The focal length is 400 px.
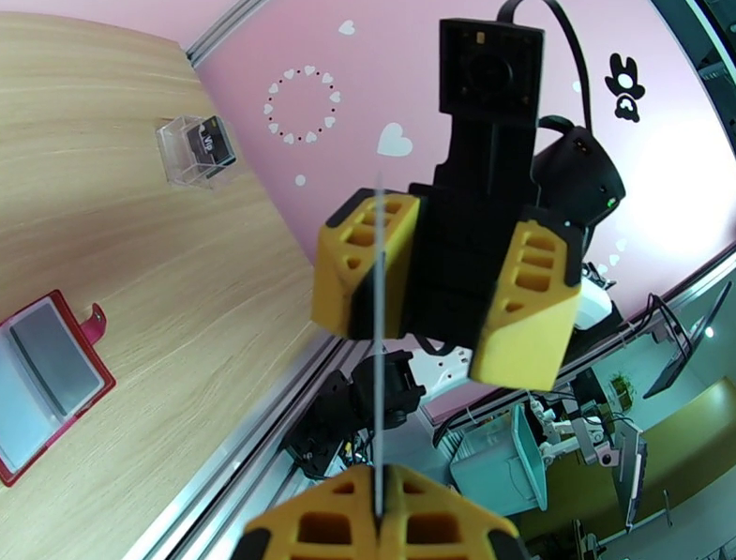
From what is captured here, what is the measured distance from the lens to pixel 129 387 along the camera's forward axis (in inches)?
11.72

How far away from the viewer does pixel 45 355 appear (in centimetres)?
22.6

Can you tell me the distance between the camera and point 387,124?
27.79 inches

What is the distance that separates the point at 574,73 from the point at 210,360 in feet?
2.46

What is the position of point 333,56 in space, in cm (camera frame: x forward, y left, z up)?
(69.2, 7.0, 44.5)

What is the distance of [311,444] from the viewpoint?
1.491 feet

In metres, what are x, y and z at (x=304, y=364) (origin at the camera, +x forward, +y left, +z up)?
(0.553, 0.091, -0.120)

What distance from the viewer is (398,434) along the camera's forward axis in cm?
66.7

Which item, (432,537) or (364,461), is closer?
(432,537)

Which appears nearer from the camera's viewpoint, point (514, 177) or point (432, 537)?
point (432, 537)

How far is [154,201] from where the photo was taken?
0.44 m

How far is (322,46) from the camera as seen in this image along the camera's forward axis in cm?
69.0

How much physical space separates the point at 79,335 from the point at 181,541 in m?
0.20

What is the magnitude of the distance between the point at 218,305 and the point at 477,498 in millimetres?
646

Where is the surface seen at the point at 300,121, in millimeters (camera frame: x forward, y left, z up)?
(741, 136, 319)

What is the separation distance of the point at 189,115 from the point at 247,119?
187 millimetres

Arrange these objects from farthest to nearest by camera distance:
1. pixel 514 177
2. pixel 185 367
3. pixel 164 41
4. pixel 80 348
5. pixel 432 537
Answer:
pixel 164 41 → pixel 185 367 → pixel 80 348 → pixel 514 177 → pixel 432 537

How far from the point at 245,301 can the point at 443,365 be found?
0.889 ft

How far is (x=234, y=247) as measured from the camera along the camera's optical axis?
1.795ft

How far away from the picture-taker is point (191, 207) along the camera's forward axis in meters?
0.50

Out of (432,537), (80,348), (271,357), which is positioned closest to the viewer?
(432,537)

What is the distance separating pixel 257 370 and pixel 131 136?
1.203ft

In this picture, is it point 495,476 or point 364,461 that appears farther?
point 495,476
